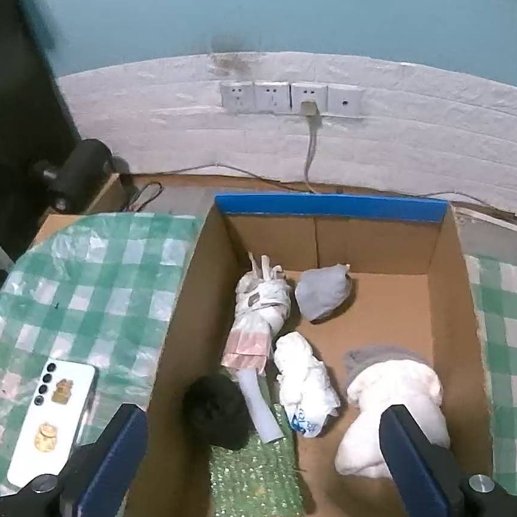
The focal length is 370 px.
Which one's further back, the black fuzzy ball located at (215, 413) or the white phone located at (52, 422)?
The white phone
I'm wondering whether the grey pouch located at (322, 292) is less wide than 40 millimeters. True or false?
False
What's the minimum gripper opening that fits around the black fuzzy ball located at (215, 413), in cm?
Roughly 5.2 centimeters
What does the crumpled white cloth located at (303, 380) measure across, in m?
Roughly 0.045 meters
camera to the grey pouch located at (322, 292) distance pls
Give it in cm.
Roughly 34.6 centimeters
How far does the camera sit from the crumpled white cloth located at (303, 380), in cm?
Roughly 29.2 centimeters
